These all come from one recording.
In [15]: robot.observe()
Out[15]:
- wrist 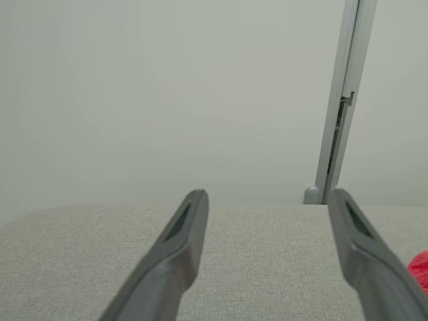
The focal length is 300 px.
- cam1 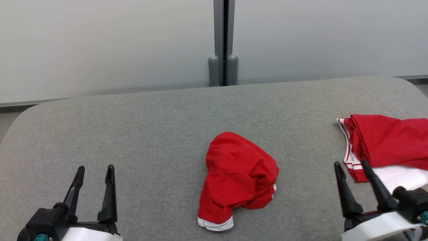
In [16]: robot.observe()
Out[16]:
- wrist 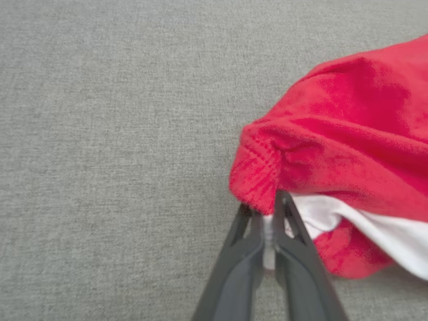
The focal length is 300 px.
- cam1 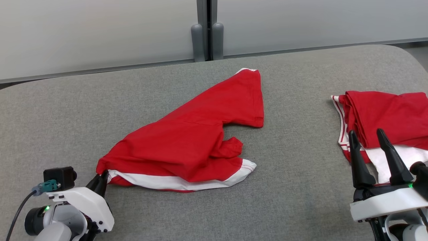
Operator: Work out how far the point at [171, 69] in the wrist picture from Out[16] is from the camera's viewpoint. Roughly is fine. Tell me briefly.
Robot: I'd estimate 0.19 m.
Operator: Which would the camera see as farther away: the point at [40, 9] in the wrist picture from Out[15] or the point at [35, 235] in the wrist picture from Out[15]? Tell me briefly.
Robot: The farther one is the point at [40, 9] in the wrist picture from Out[15].
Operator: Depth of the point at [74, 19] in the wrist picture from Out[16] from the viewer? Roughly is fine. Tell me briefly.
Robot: Roughly 0.22 m.
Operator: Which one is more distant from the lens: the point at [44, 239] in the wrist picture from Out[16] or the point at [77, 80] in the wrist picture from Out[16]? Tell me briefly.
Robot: Looks like the point at [77, 80] in the wrist picture from Out[16].
